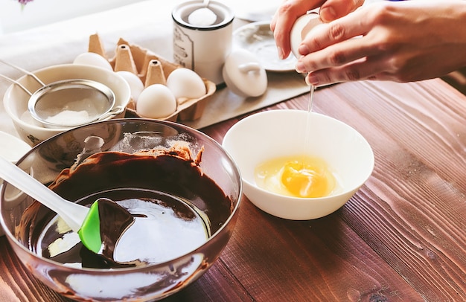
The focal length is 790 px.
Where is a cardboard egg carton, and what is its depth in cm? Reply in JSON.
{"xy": [152, 75], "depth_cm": 98.0}
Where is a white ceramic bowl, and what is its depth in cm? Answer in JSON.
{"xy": [291, 141], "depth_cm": 92.9}
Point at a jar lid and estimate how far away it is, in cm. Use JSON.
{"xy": [244, 74], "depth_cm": 100.7}
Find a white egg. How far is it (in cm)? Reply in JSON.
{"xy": [155, 102], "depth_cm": 93.5}
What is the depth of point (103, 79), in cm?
94.7
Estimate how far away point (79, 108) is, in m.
0.911
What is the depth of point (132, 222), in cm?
78.0
